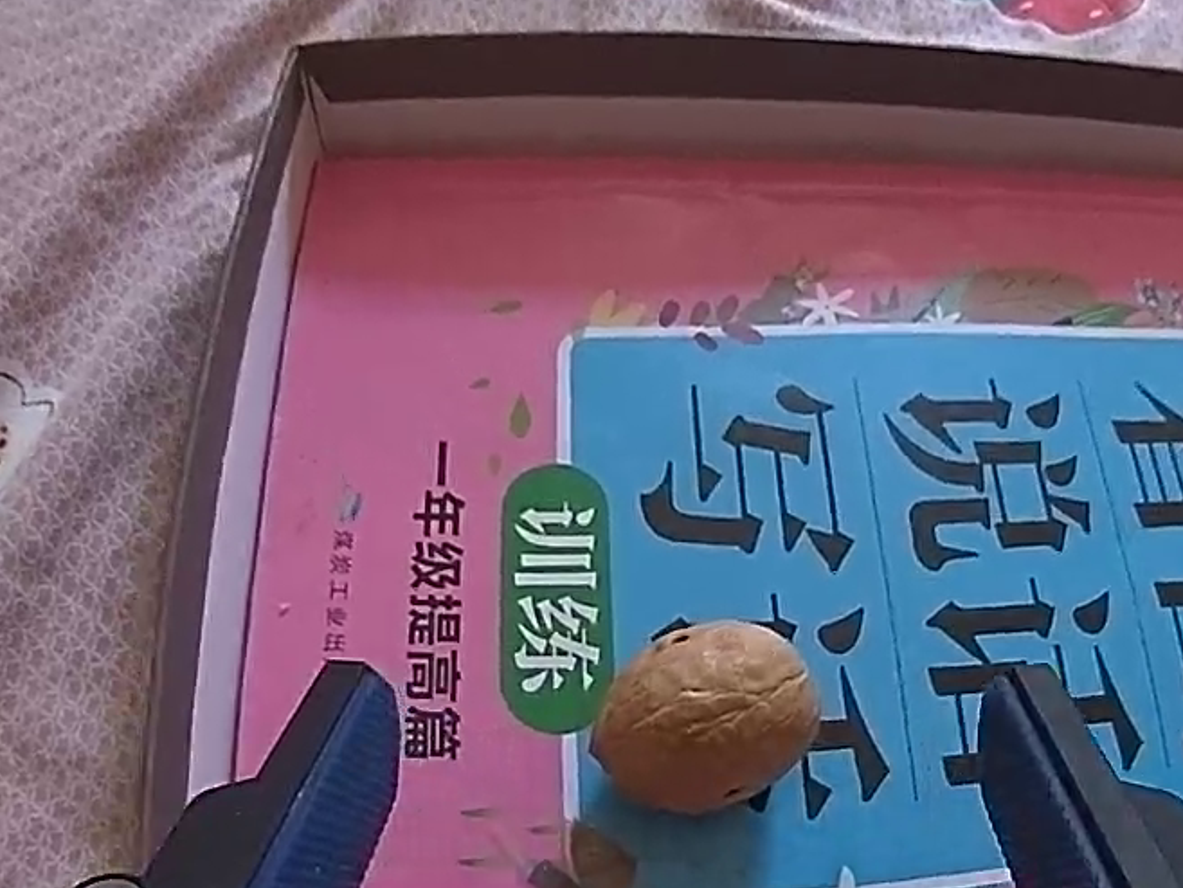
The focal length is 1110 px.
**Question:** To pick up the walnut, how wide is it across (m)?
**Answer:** About 0.034 m

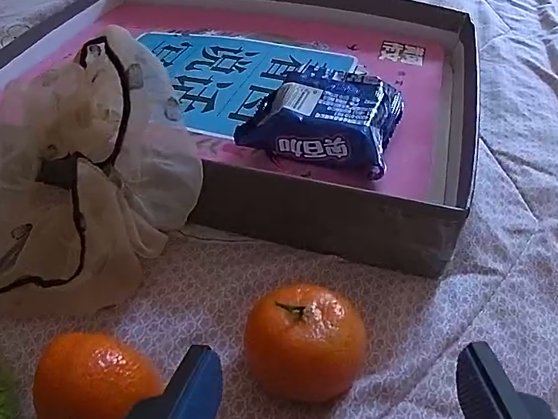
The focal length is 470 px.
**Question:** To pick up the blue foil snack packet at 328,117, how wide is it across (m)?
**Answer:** About 0.065 m

